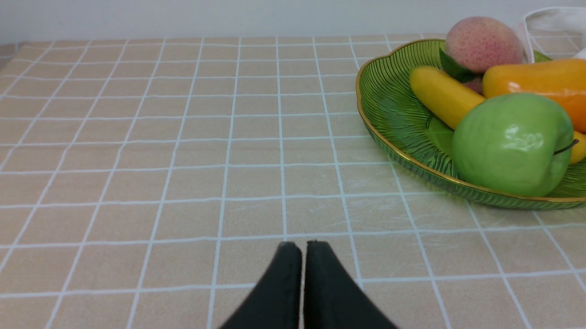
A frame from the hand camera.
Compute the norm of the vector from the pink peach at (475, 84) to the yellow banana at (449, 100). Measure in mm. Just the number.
68
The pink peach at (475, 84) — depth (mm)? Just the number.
400
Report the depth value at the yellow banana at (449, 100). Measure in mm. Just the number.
352
